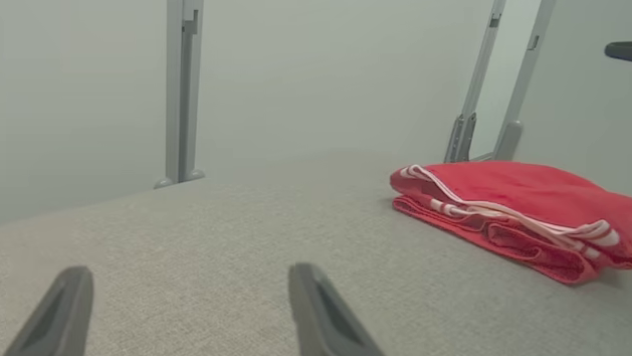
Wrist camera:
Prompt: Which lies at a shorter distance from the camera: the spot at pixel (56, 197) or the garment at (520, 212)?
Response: The garment at (520, 212).

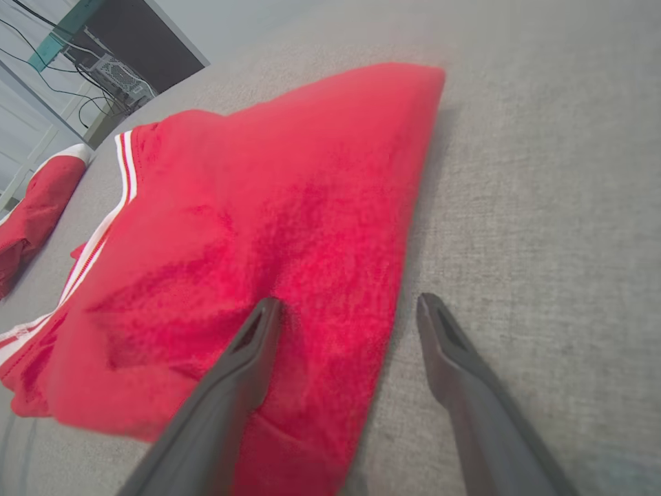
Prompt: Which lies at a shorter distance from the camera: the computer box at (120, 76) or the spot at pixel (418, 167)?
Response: The spot at pixel (418, 167).

